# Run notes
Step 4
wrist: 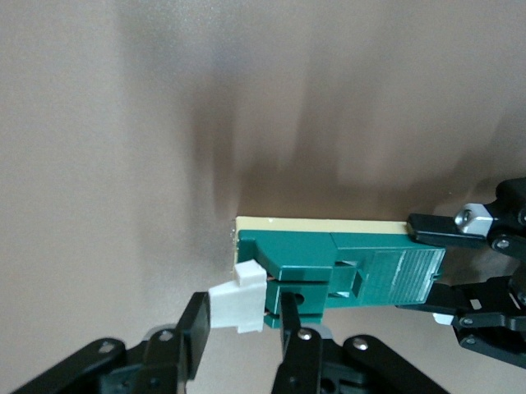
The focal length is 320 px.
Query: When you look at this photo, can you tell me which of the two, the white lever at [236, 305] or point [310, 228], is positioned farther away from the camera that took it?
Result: Point [310, 228]
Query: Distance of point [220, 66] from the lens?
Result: 15.2 centimetres
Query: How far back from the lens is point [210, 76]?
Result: 15.4 centimetres
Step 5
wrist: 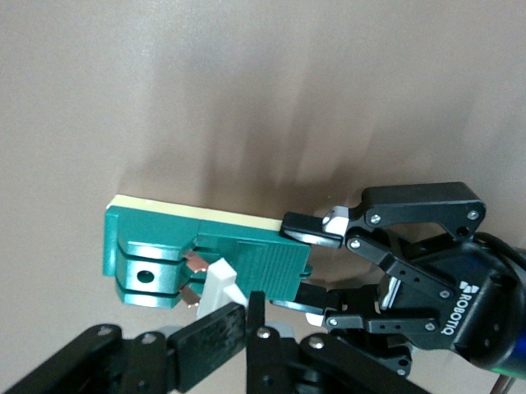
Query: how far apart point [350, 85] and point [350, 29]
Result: 2.9 centimetres
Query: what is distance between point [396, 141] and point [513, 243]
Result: 13.3 centimetres
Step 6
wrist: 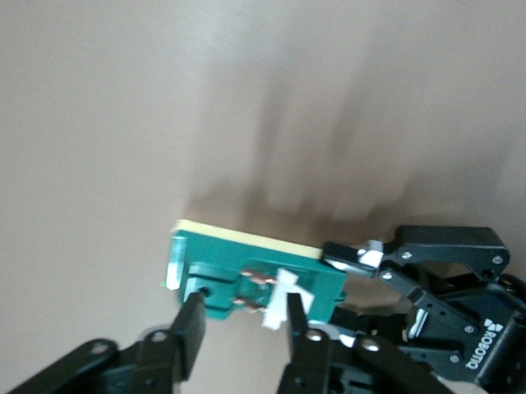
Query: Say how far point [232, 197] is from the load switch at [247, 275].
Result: 5.4 centimetres
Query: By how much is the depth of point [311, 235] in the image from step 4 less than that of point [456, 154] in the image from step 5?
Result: 3.3 centimetres
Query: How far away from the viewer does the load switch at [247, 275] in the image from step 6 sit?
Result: 20.0 centimetres
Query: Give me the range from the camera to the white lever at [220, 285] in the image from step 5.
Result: 14.8 centimetres
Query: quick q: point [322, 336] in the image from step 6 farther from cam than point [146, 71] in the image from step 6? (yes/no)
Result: No
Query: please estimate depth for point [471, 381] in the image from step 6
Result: 20.4 centimetres
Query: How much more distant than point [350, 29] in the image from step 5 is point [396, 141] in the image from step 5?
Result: 2.7 centimetres
